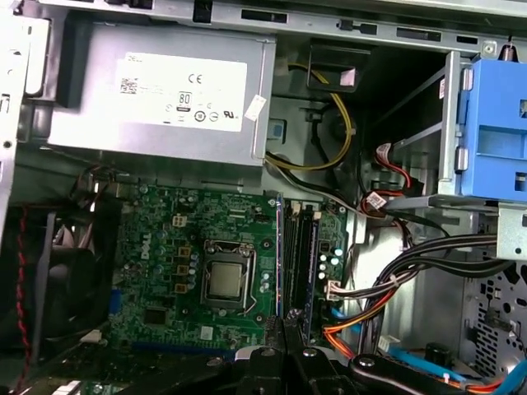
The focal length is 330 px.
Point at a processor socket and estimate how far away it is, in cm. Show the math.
Pixel: (229, 261)
Endpoints: (225, 309), (230, 242)
Apparent size = √((230 − 225)² + (309 − 242)²) = 67 px
Actual size ≈ 6.6 cm
Distance = focal length × actual size ÷ apparent size = 330 × 6.6 ÷ 67 = 32.5 cm
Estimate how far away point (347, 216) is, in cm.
33.9
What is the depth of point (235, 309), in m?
0.329
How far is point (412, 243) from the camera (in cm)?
30.1
